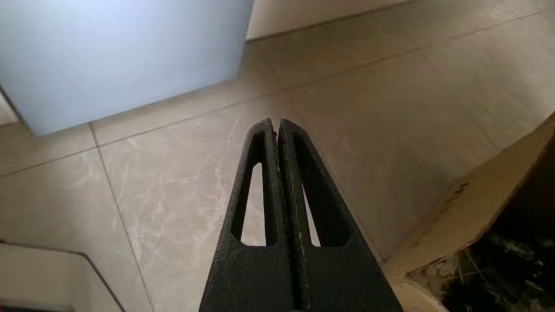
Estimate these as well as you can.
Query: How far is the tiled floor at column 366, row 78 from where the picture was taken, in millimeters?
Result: Approx. 1359 millimeters.
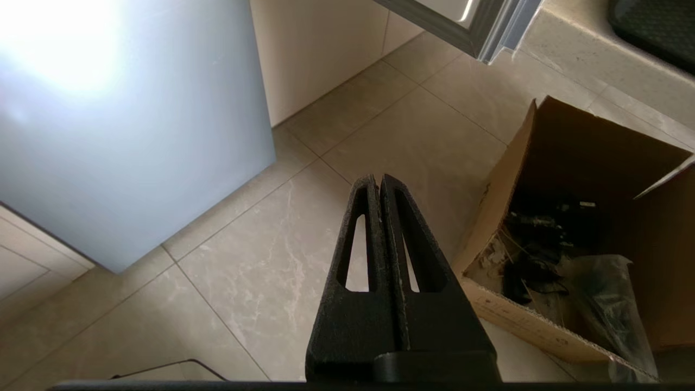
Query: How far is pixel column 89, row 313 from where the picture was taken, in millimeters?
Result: Approx. 1011 millimeters.
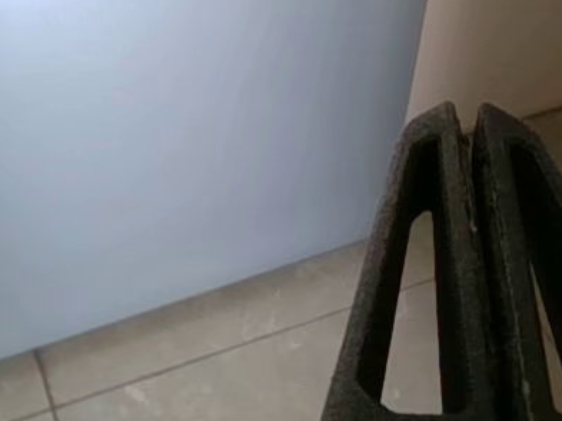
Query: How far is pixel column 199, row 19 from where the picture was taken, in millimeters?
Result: Approx. 876 millimeters.
